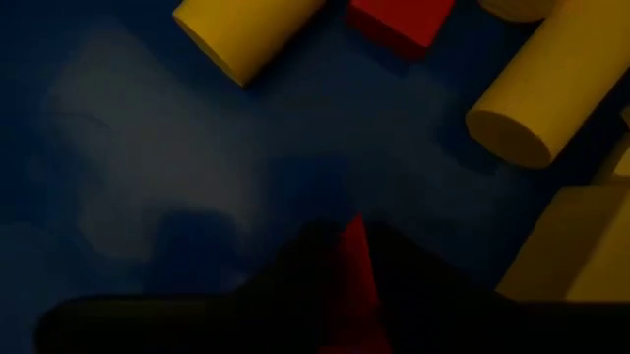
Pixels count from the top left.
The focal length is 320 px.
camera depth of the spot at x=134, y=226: 0.108 m
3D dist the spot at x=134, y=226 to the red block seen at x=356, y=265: 0.076 m
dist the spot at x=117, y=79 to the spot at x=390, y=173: 0.099 m
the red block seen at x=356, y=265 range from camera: 0.095 m
